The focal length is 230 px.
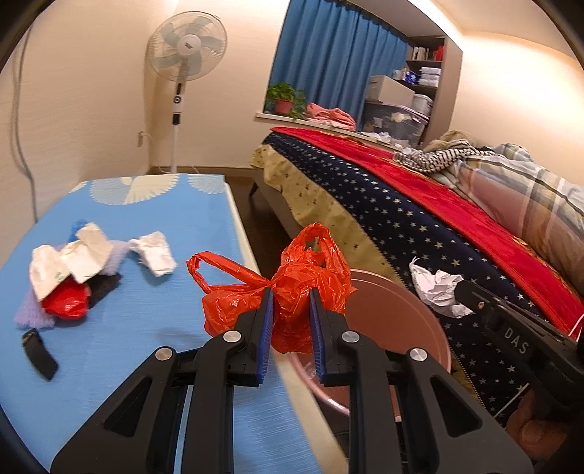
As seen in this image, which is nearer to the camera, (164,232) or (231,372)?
(231,372)

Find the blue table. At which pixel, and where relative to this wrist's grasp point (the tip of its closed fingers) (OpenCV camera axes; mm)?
(164, 328), offset (-133, 60, 63)

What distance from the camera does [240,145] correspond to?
1.494 m

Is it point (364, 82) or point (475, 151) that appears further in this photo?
point (364, 82)

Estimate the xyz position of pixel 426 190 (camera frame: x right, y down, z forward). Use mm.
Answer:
(275, -98, 398)

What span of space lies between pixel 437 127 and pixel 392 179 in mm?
2391

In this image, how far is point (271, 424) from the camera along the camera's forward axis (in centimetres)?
13.8

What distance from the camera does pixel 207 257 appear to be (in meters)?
0.156

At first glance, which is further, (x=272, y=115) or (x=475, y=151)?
(x=272, y=115)

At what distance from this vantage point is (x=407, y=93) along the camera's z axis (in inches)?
76.22

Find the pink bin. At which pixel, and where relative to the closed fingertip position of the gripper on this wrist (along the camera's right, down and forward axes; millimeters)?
(402, 310), offset (188, 89, 208)

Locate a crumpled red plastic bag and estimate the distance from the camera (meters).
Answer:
[292,292], 0.121 meters

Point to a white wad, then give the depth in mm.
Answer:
(155, 252), 262 mm

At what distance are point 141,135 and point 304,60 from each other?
5.681 ft

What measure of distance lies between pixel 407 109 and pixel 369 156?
1.853m

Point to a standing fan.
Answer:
(183, 55)

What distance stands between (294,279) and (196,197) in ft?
1.348

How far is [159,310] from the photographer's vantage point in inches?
8.32

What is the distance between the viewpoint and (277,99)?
5.133 ft

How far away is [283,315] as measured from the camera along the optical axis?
116 millimetres

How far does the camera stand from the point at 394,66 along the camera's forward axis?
202.3cm

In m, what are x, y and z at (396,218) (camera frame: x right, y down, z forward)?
(0.185, -0.036, 0.369)

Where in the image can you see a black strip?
(38, 352)
